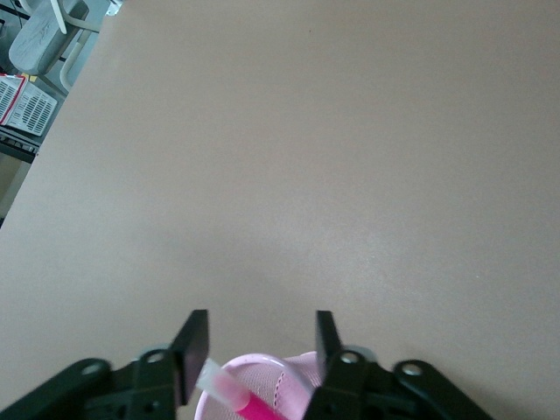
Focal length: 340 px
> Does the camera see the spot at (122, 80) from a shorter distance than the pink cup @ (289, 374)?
no
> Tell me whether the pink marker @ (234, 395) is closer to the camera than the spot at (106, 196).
yes
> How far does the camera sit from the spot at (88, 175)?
~51 centimetres
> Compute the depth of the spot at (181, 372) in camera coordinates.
~12 centimetres
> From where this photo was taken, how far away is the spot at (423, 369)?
~11 centimetres
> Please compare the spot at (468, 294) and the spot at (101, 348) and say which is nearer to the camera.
the spot at (468, 294)
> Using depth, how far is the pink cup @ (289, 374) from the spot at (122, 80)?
~54 centimetres
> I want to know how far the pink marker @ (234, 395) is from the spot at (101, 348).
~28 centimetres
